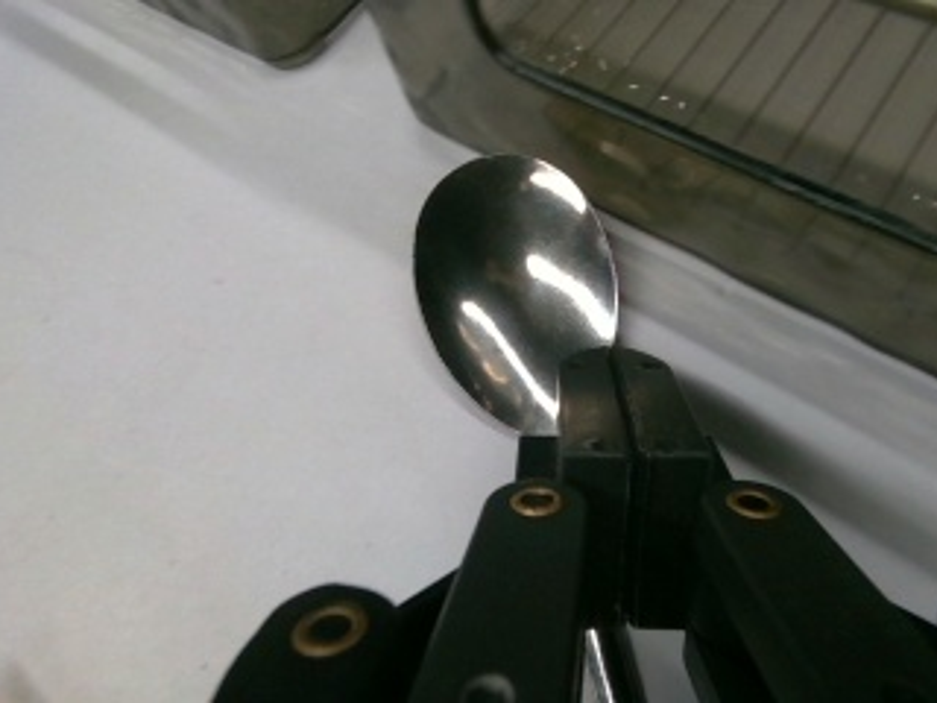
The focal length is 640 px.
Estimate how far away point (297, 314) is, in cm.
13.1
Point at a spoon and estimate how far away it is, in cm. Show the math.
Pixel: (516, 279)
Edges: (516, 156), (516, 429)
Size in the image = 429 - 156 = 273 px
True size ≈ 4.4 cm
Distance from the camera = focal length · true size / size in the image = 640 · 4.4 / 273 = 10.3 cm
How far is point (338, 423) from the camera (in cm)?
12.0
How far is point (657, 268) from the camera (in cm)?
12.3
